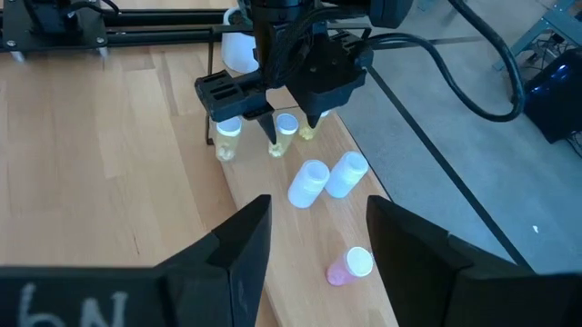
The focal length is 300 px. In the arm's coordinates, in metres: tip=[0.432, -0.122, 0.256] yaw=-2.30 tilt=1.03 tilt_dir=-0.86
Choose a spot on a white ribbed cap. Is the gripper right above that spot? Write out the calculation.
White ribbed cap: at (229, 127)
Spot straight below the gripper: (244, 325)
Error right in the picture ≈ -0.046 m
Error up in the picture ≈ 0.173 m
Picture right, in the arm's axes = (cos(yaw), sin(yaw)) = (cos(-2.30), sin(-2.30)) = (-0.666, -0.746)
Picture up, in the arm's axes = (-sin(yaw), cos(yaw)) = (0.746, -0.666)
Move = error right * picture right + error up * picture up = -0.046 * (-0.666, -0.746) + 0.173 * (0.746, -0.666) = (0.160, -0.081) m
Target = tip + move = (0.432, -0.122) + (0.160, -0.081) = (0.592, -0.203) m
Distance to move = sqrt(0.160^2 + (-0.081)^2) = 0.179 m
Lined up (within 0.02 m)? 0.179 >= 0.02, so no
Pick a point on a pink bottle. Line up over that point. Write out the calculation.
Pink bottle: at (352, 266)
Spot straight below the gripper: (244, 325)
Error right in the picture ≈ 0.083 m
Error up in the picture ≈ 0.036 m
Picture right, in the arm's axes = (cos(yaw), sin(yaw)) = (cos(-2.30), sin(-2.30)) = (-0.666, -0.746)
Picture up, in the arm's axes = (-sin(yaw), cos(yaw)) = (0.746, -0.666)
Move = error right * picture right + error up * picture up = 0.083 * (-0.666, -0.746) + 0.036 * (0.746, -0.666) = (-0.028, -0.086) m
Target = tip + move = (0.432, -0.122) + (-0.028, -0.086) = (0.404, -0.208) m
Distance to move = sqrt((-0.028)^2 + (-0.086)^2) = 0.090 m
Lined up to begin with (within 0.02 m)? 0.090 >= 0.02, so no
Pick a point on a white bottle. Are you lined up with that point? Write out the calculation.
White bottle: at (350, 169)
Spot straight below the gripper: (244, 325)
Error right in the picture ≈ 0.093 m
Error up in the picture ≈ 0.145 m
Picture right, in the arm's axes = (cos(yaw), sin(yaw)) = (cos(-2.30), sin(-2.30)) = (-0.666, -0.746)
Picture up, in the arm's axes = (-sin(yaw), cos(yaw)) = (0.746, -0.666)
Move = error right * picture right + error up * picture up = 0.093 * (-0.666, -0.746) + 0.145 * (0.746, -0.666) = (0.046, -0.166) m
Target = tip + move = (0.432, -0.122) + (0.046, -0.166) = (0.478, -0.288) m
Distance to move = sqrt(0.046^2 + (-0.166)^2) = 0.172 m
Lined up (within 0.02 m)? 0.172 >= 0.02, so no
